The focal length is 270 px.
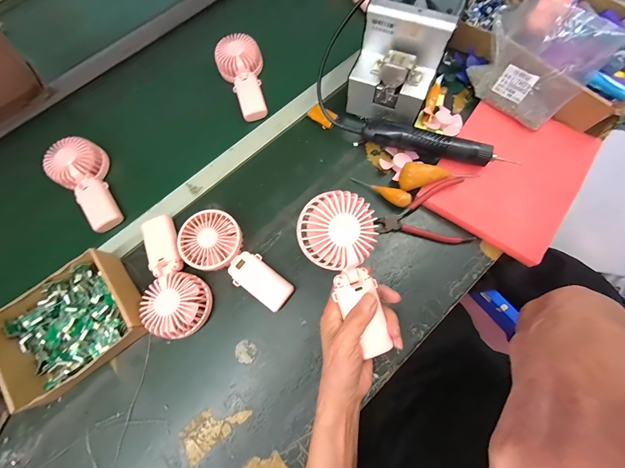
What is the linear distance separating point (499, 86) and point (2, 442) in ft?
2.908

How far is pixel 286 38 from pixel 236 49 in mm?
236

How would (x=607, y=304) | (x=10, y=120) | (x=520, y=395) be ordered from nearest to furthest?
(x=520, y=395) < (x=607, y=304) < (x=10, y=120)

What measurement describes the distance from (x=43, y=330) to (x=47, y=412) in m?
0.109

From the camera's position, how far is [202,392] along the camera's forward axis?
360 mm

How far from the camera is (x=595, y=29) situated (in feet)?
1.146

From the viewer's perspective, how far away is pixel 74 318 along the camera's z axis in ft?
1.213

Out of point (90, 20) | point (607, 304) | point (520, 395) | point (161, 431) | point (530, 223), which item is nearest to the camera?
point (520, 395)

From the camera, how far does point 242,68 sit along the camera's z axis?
50.6 cm

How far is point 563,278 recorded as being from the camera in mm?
548

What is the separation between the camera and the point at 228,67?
0.509 meters

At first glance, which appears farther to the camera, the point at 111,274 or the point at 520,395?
the point at 111,274

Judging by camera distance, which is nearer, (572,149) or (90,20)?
(572,149)

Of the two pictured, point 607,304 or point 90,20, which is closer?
point 607,304

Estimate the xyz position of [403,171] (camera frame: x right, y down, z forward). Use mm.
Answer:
(142, -98, 415)

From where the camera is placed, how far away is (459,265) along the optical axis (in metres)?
0.403

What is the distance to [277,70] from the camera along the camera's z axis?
0.698 meters

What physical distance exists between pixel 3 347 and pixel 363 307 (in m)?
0.469

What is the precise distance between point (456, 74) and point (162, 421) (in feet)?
2.372

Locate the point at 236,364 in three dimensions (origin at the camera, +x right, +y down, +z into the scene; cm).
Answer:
(-10.6, 18.3, 37.3)

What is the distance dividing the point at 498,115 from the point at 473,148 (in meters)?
0.116

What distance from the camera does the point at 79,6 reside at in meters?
0.754

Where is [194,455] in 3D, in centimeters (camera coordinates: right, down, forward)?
(-15.0, 28.2, 33.8)
